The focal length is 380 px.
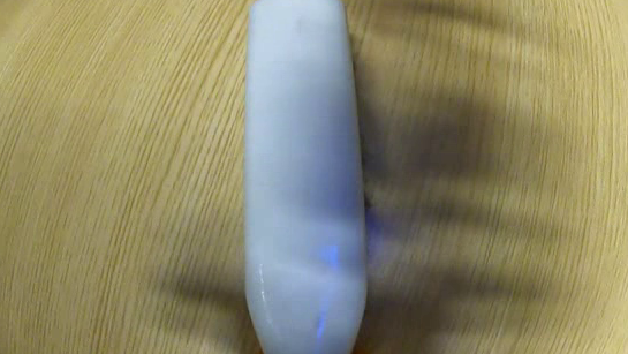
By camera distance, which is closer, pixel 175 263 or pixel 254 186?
pixel 254 186

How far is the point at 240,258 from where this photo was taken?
0.140m

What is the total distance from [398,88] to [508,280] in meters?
0.101

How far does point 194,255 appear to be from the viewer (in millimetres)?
141

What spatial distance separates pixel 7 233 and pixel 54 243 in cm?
4.2

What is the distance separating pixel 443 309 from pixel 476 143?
7.7 centimetres

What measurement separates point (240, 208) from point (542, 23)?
0.598 feet

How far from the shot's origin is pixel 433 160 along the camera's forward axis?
0.142 meters

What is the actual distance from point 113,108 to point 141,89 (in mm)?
18

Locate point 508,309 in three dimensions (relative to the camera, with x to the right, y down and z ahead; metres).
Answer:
(0.082, 0.061, 0.128)

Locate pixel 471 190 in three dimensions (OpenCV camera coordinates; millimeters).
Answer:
(63, 6, 138)

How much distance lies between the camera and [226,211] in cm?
14.4

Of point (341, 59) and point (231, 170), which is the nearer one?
point (341, 59)

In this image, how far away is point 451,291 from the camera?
0.132 metres

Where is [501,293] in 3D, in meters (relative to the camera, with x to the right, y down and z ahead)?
(0.078, 0.053, 0.130)

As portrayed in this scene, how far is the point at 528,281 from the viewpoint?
0.426 ft

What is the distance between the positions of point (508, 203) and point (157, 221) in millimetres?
147

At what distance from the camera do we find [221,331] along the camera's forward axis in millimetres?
134

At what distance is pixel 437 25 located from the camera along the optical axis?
5.99 inches

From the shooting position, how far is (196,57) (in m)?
0.157
